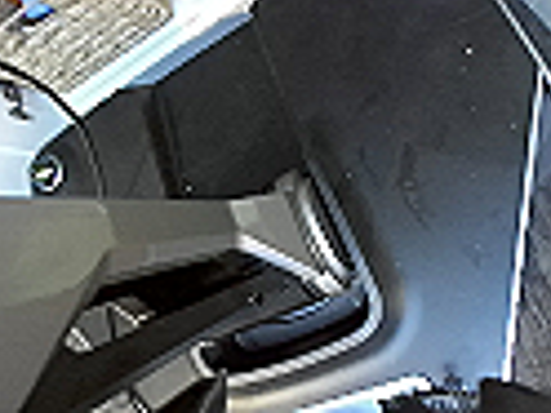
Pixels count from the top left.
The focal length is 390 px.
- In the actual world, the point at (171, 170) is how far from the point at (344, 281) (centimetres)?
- 28.6 centimetres
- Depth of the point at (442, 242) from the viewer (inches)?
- 14.5 inches
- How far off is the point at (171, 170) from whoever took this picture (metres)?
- 0.522 metres
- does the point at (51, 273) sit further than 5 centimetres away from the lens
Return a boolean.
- true
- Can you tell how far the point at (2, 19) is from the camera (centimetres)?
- 71.5 centimetres
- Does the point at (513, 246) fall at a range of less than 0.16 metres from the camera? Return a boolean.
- false
